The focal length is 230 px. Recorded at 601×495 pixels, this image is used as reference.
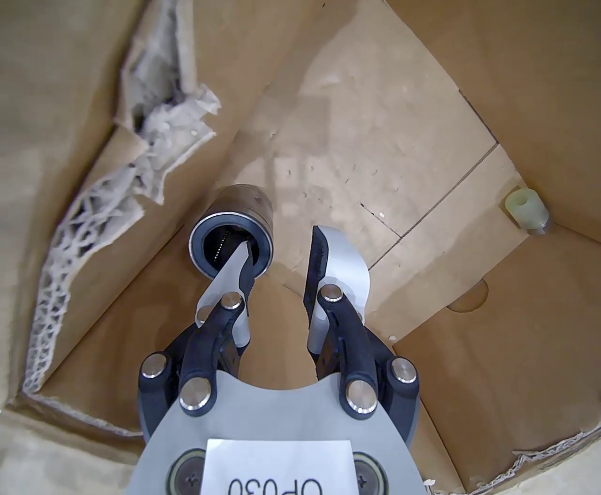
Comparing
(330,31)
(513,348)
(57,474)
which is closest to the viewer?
(57,474)

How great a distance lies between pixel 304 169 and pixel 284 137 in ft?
0.095

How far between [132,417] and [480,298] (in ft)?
1.004

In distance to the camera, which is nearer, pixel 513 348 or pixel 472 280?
pixel 513 348

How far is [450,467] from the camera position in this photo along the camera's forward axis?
171 millimetres

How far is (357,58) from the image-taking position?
0.150 m

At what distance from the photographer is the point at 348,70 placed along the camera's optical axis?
15.3 centimetres

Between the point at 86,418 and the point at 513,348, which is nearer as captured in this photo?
the point at 86,418

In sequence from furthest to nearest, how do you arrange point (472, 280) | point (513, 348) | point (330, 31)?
1. point (472, 280)
2. point (513, 348)
3. point (330, 31)

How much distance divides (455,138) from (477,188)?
0.177ft

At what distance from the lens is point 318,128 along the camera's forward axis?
6.65 inches

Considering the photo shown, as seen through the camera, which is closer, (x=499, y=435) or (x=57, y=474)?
(x=57, y=474)

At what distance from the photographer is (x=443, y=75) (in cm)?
15.3

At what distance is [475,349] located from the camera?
0.677 ft

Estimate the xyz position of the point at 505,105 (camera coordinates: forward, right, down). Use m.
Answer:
(0.137, 0.156, -0.097)

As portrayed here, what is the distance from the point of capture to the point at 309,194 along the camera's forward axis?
0.628 ft

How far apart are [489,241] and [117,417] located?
1.027 ft

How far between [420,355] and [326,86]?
289 mm

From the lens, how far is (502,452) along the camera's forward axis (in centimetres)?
15.1

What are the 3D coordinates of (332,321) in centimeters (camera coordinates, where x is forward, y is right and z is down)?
(7.9, 1.7, 2.7)

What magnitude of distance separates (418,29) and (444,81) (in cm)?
4.2

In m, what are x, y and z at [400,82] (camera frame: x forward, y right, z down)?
(0.156, 0.087, -0.120)

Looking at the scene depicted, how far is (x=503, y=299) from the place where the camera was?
0.207 m
